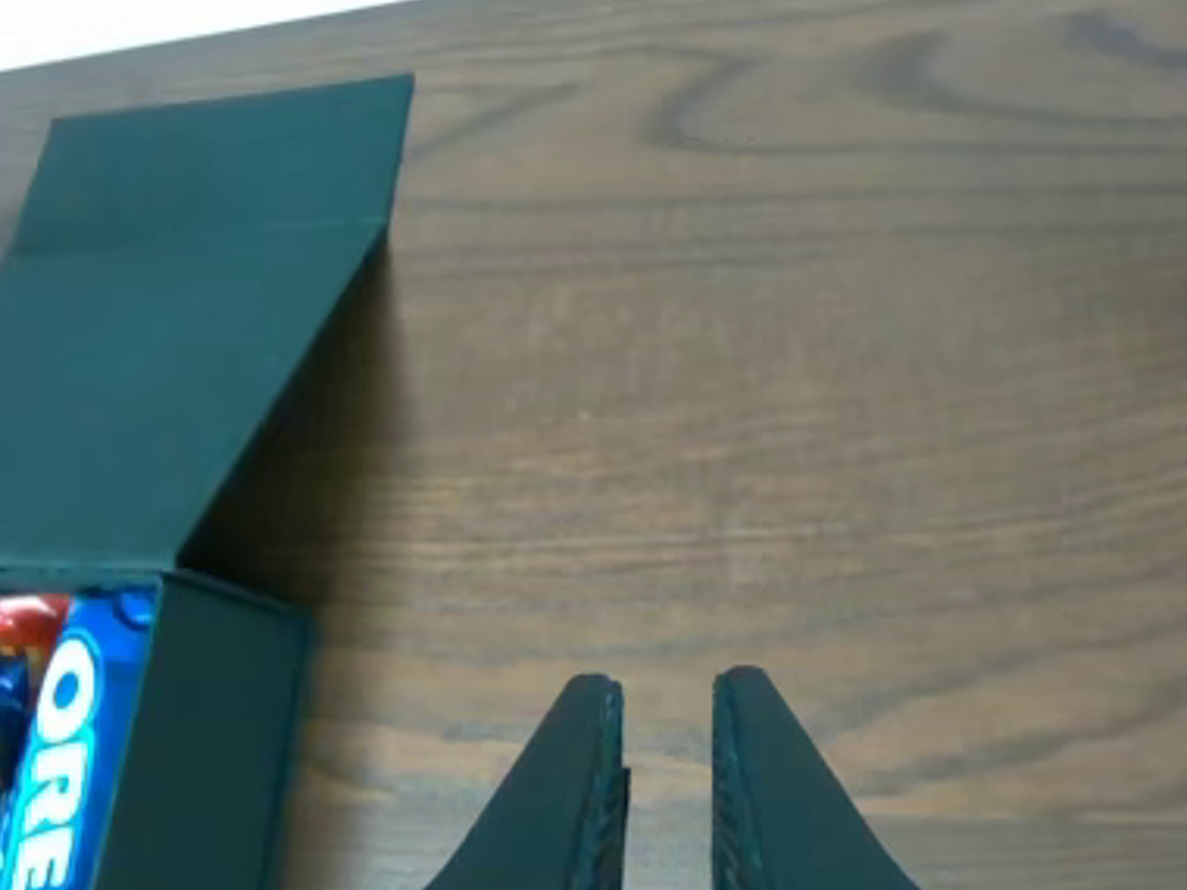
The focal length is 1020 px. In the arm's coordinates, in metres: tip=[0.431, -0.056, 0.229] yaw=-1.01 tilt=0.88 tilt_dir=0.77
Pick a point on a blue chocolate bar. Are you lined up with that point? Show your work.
Blue chocolate bar: at (32, 885)
Going straight down, the gripper lands at: (846, 810)
Error right in the picture ~ -0.218 m
Error up in the picture ~ -0.021 m
Picture right, in the arm's axes = (cos(yaw), sin(yaw)) = (cos(-1.01), sin(-1.01)) = (0.532, -0.847)
Picture up, in the arm's axes = (-sin(yaw), cos(yaw)) = (0.847, 0.532)
Move = error right * picture right + error up * picture up = -0.218 * (0.532, -0.847) + (-0.021) * (0.847, 0.532) = (-0.134, 0.173) m
Goal = tip + move = (0.431, -0.056) + (-0.134, 0.173) = (0.297, 0.117) m
Distance to move = sqrt((-0.134)**2 + 0.173**2) = 0.219 m
Lined up (within 0.02 m)? 0.219 >= 0.02, so no
